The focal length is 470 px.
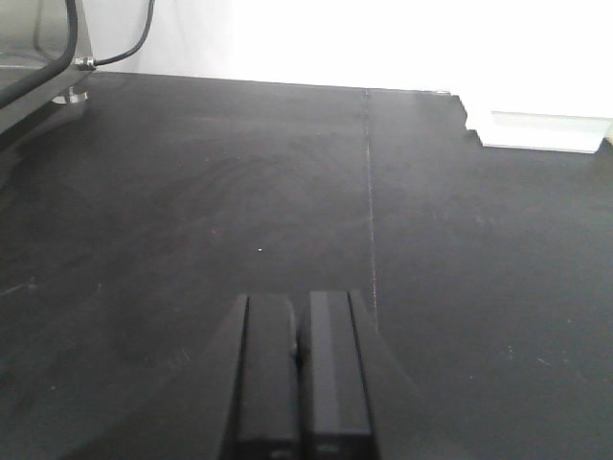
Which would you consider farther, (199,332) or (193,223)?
(193,223)

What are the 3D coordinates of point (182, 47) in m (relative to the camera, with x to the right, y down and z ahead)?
(-0.185, -0.263, 0.766)

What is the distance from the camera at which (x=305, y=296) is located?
0.344 m

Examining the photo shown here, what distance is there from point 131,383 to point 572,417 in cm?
25.2

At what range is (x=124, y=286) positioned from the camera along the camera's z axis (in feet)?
1.139

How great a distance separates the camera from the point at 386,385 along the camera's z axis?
7.9 cm

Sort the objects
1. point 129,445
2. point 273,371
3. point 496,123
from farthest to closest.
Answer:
point 496,123 → point 273,371 → point 129,445

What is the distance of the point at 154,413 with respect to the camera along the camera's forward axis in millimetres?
70

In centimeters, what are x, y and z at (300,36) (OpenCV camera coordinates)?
(0.5, -26.9, 73.7)

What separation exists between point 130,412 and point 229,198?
23.2 cm

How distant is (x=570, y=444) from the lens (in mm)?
253

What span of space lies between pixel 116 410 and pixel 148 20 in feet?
2.086

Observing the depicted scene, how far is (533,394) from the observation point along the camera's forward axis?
27.9cm

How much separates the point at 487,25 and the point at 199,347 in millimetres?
629

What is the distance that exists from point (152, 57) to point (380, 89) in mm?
376

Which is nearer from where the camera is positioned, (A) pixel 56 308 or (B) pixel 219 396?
(B) pixel 219 396

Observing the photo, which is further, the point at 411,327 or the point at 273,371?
the point at 411,327

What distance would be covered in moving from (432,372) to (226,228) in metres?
0.208

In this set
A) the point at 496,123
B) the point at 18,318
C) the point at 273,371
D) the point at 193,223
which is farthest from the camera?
the point at 496,123

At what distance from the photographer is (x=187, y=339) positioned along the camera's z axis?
30.7 centimetres

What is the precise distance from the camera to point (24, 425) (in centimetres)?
25.3

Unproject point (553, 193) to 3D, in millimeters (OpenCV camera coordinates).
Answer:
(259, -17, 481)

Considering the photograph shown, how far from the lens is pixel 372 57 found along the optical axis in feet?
2.434
